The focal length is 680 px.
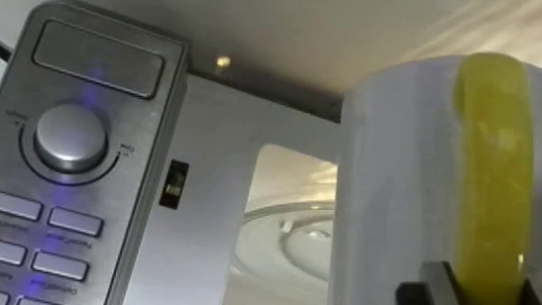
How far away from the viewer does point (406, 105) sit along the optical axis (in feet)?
0.604

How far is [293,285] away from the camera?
0.621 metres

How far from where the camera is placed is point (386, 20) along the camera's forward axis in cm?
34.7

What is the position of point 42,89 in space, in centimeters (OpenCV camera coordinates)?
(-11.0, -2.9, 35.0)

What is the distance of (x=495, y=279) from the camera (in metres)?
0.148

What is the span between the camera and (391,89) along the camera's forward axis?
7.46 inches

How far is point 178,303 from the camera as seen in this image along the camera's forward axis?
13.81 inches

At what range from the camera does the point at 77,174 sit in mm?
337

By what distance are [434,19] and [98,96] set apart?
0.171 meters

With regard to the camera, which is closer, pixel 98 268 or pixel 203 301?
pixel 98 268

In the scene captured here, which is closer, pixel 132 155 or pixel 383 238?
pixel 383 238

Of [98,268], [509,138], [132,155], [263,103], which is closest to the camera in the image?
[509,138]

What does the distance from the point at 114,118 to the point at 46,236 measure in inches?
2.69

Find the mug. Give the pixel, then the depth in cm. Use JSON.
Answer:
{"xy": [391, 197], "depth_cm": 17.7}

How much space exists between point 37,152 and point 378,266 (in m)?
0.214

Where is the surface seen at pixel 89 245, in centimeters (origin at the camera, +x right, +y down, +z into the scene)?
(-8.3, 4.4, 32.4)

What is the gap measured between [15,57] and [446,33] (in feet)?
0.698

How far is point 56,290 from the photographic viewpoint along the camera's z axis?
312 millimetres
